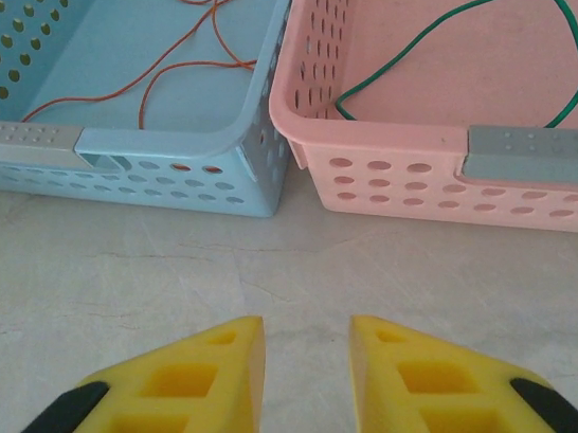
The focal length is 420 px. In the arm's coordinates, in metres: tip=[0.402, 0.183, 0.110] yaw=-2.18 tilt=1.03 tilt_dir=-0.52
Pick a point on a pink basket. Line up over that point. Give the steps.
Pink basket: at (500, 67)
Where the gripper would land: (340, 386)
Error right in the picture ~ 0.101 m
Error up in the picture ~ 0.159 m
Picture right, in the arm's axes = (cos(yaw), sin(yaw)) = (cos(-2.18), sin(-2.18)) = (-0.572, -0.820)
Picture up, in the arm's axes = (-sin(yaw), cos(yaw)) = (0.820, -0.572)
Move = error right * picture right + error up * picture up = 0.101 * (-0.572, -0.820) + 0.159 * (0.820, -0.572) = (0.073, -0.174) m
Goal = tip + move = (0.402, 0.183) + (0.073, -0.174) = (0.475, 0.009) m
Length of the move = sqrt(0.073**2 + (-0.174)**2) = 0.189 m
Lined up before moving (within 0.02 m)? 0.189 >= 0.02, so no
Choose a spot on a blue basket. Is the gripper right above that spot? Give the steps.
Blue basket: at (69, 19)
Where the gripper would land: (340, 386)
Error right in the picture ~ -0.190 m
Error up in the picture ~ 0.251 m
Picture right, in the arm's axes = (cos(yaw), sin(yaw)) = (cos(-2.18), sin(-2.18)) = (-0.572, -0.820)
Picture up, in the arm's axes = (-sin(yaw), cos(yaw)) = (0.820, -0.572)
Move = error right * picture right + error up * picture up = -0.190 * (-0.572, -0.820) + 0.251 * (0.820, -0.572) = (0.315, 0.012) m
Goal = tip + move = (0.402, 0.183) + (0.315, 0.012) = (0.717, 0.195) m
Length of the move = sqrt(0.315**2 + 0.012**2) = 0.315 m
Lined up (within 0.02 m)? 0.315 >= 0.02, so no
